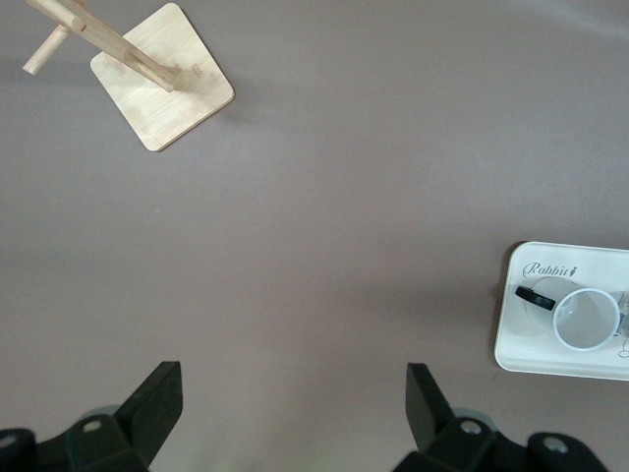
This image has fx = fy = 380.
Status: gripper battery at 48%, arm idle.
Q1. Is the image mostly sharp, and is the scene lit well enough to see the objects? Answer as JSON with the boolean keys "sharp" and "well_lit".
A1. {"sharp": true, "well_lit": true}

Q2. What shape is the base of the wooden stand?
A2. It is a square with rounded corners.

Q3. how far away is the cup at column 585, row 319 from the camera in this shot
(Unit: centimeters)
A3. The camera is separated from the cup at column 585, row 319 by 57 cm.

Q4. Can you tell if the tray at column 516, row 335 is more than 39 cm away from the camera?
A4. Yes

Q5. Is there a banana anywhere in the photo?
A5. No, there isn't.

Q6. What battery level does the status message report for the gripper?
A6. 48%

